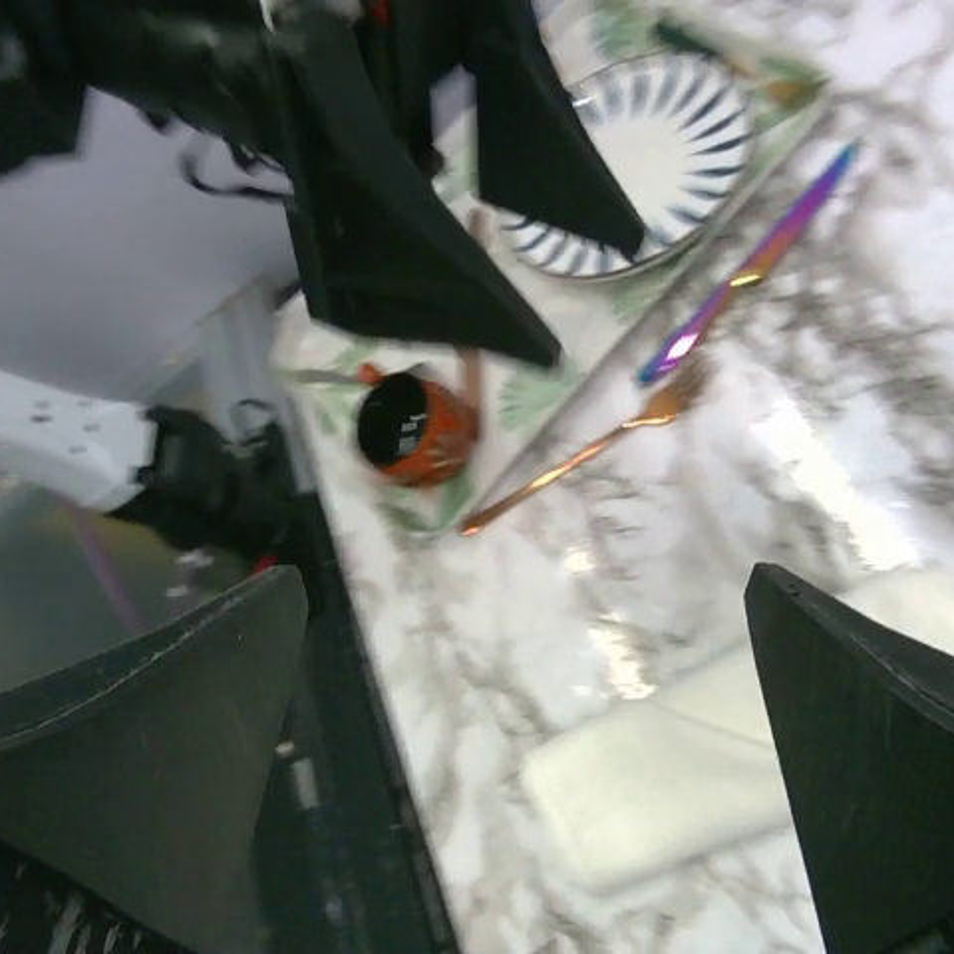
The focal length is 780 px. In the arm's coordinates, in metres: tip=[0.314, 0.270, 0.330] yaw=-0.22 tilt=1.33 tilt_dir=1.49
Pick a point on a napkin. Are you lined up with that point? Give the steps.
Napkin: pixel (708, 766)
Where the gripper would land if lowered vertically: (830, 738)
Gap right in the picture ≈ -0.060 m
Gap up in the picture ≈ -0.013 m
Picture right, in the arm's axes = (cos(yaw), sin(yaw)) = (cos(-0.22), sin(-0.22)) = (0.976, -0.218)
Picture up, in the arm's axes = (-sin(yaw), cos(yaw)) = (0.218, 0.976)
Move = gap right × picture right + gap up × picture up = -0.060 × (0.976, -0.218) + (-0.013) × (0.218, 0.976) = (-0.061, 0.000) m
New position = tip + move = (0.314, 0.270) + (-0.061, 0.000) = (0.253, 0.270) m
Length of the move = √((-0.061)² + 0.000²) = 0.061 m
Lined up (within 0.02 m)? 0.061 ≥ 0.02, so no
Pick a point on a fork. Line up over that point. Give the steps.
Fork: pixel (577, 454)
Where the gripper would land if lowered vertically: (830, 738)
Gap right in the picture ≈ -0.140 m
Gap up in the picture ≈ 0.195 m
Picture right, in the arm's axes = (cos(yaw), sin(yaw)) = (cos(-0.22), sin(-0.22)) = (0.976, -0.218)
Picture up, in the arm's axes = (-sin(yaw), cos(yaw)) = (0.218, 0.976)
Move = gap right × picture right + gap up × picture up = -0.140 × (0.976, -0.218) + 0.195 × (0.218, 0.976) = (-0.094, 0.221) m
New position = tip + move = (0.314, 0.270) + (-0.094, 0.221) = (0.220, 0.491) m
Length of the move = √((-0.094)² + 0.221²) = 0.240 m
Already lined up (within 0.02 m)? 0.240 ≥ 0.02, so no
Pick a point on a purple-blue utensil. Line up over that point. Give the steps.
Purple-blue utensil: pixel (758, 259)
Where the gripper would land if lowered vertically: (830, 738)
Gap right in the picture ≈ 0.000 m
Gap up in the picture ≈ 0.306 m
Picture right, in the arm's axes = (cos(yaw), sin(yaw)) = (cos(-0.22), sin(-0.22)) = (0.976, -0.218)
Picture up, in the arm's axes = (-sin(yaw), cos(yaw)) = (0.218, 0.976)
Move = gap right × picture right + gap up × picture up = 0.000 × (0.976, -0.218) + 0.306 × (0.218, 0.976) = (0.067, 0.299) m
New position = tip + move = (0.314, 0.270) + (0.067, 0.299) = (0.381, 0.569) m
Length of the move = √(0.067² + 0.299²) = 0.306 m
Already lined up (within 0.02 m)? 0.306 ≥ 0.02, so no
